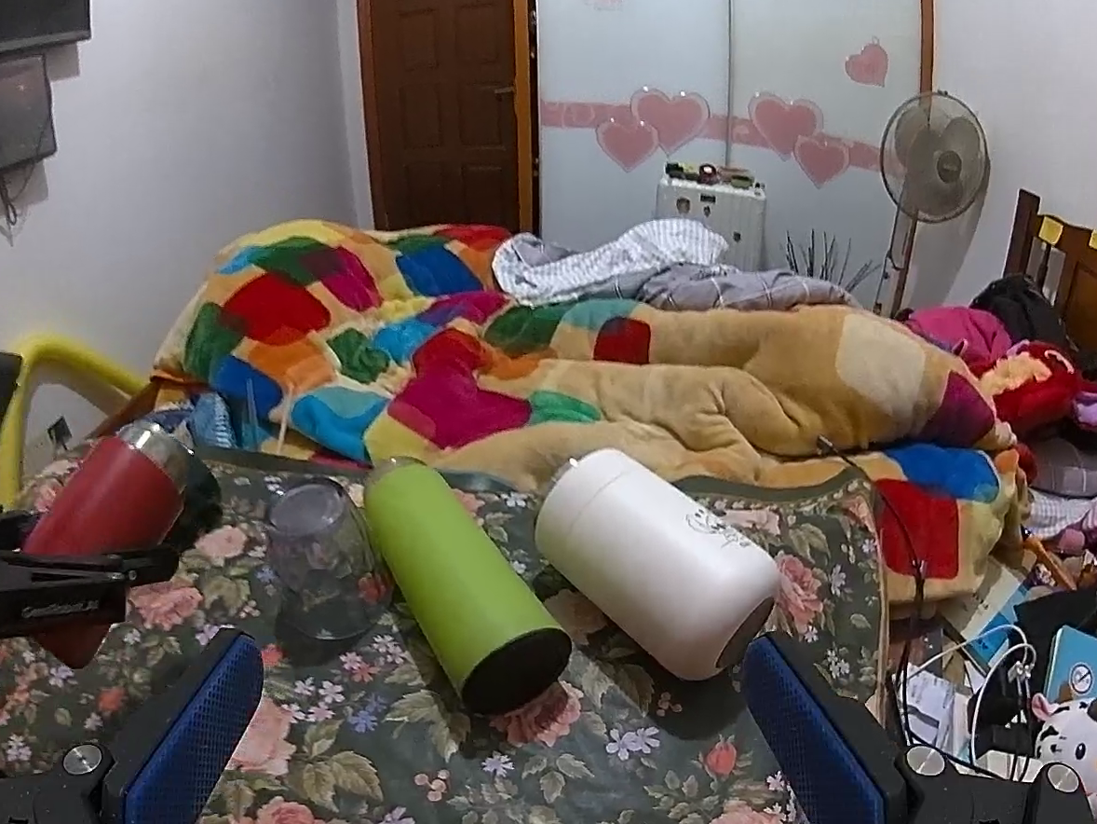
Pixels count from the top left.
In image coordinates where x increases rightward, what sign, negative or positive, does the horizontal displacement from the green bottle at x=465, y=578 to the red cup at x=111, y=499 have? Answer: negative
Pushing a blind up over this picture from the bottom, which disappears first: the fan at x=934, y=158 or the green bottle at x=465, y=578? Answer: the green bottle
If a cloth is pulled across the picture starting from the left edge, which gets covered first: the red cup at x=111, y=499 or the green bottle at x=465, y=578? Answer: the red cup
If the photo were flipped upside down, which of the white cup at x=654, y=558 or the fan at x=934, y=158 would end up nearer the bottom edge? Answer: the fan
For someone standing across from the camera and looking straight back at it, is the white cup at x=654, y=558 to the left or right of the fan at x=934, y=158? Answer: right
